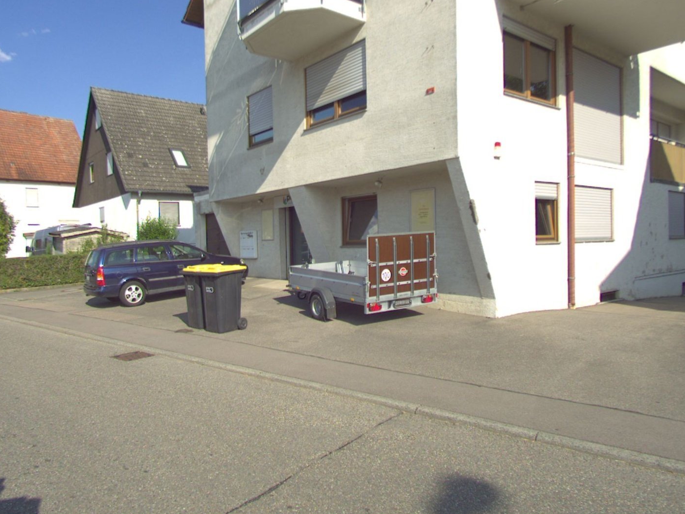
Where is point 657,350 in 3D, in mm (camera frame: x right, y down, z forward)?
(3937, 1142, 6683)

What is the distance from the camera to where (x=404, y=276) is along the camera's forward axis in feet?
27.6

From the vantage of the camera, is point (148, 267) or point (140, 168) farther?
point (140, 168)

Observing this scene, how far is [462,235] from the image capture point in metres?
9.25

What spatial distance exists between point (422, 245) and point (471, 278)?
120cm

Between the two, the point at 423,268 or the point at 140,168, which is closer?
the point at 423,268

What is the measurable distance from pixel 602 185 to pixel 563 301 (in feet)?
9.67

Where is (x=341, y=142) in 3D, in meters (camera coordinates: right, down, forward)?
(-0.03, -2.29, 10.09)

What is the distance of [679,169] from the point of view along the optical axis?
1484cm

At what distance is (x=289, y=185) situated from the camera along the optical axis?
37.6 ft

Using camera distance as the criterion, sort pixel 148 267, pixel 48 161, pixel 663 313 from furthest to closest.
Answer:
1. pixel 48 161
2. pixel 148 267
3. pixel 663 313

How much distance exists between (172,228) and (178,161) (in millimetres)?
4997

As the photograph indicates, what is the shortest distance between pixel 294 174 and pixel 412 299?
14.6ft

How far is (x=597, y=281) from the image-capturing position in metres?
11.3

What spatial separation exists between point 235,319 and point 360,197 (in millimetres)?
4585

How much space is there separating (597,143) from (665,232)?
4333mm

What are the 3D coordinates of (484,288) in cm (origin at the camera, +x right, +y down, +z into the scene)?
(245, 52, 887)

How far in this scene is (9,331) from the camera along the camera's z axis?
8.69 m

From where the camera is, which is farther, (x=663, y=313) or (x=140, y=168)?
(x=140, y=168)

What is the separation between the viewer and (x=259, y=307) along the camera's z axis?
1029 cm

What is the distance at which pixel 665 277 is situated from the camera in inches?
555

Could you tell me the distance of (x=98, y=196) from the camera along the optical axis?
1053 inches

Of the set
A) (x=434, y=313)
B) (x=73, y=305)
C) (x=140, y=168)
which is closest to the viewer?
(x=434, y=313)
